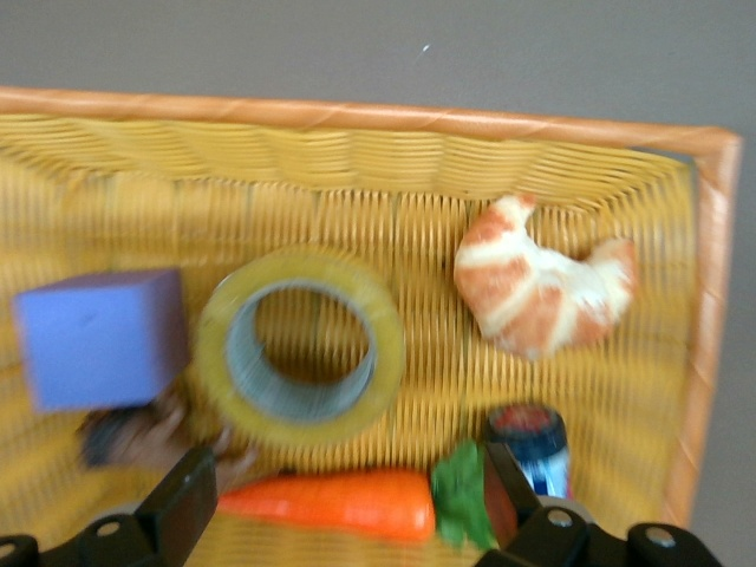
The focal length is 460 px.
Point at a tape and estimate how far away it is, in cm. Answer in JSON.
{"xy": [272, 408], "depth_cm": 26.0}
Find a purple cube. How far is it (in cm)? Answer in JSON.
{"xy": [103, 336], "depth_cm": 22.7}
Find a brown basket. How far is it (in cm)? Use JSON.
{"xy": [119, 182], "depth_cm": 26.8}
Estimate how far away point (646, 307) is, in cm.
25.3
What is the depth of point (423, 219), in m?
0.28
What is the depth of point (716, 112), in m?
0.27
